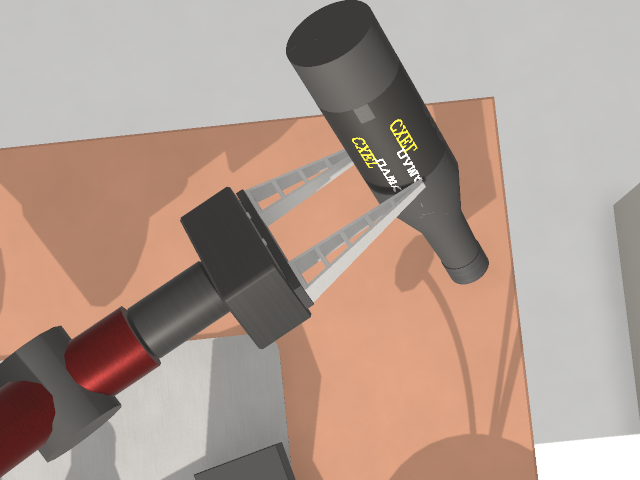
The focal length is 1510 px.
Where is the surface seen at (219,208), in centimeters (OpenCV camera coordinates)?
(-6.8, -2.1, 101.9)

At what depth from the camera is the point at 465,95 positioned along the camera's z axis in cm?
198.6

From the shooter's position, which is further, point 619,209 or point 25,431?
point 619,209

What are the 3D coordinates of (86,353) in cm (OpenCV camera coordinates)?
(-15.3, 7.4, 99.1)

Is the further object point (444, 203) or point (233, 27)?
point (233, 27)

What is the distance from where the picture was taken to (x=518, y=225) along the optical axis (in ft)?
6.45

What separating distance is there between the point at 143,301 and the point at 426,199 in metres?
0.20

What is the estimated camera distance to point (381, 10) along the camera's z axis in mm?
2003

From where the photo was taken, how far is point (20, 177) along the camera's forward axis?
113.1 centimetres

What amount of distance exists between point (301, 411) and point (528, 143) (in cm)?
95.2

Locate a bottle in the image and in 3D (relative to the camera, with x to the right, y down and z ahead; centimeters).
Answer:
(385, 126), at (4.1, -7.2, 95.3)

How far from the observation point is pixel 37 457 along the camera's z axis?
1.10 metres

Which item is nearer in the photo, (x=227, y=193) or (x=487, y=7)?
(x=227, y=193)

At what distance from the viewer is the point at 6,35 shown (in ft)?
6.61

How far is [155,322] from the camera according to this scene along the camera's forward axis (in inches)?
39.05

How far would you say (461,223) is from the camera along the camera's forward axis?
104.1cm

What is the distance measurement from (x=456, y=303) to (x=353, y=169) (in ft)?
0.41

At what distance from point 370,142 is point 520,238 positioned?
1029 millimetres
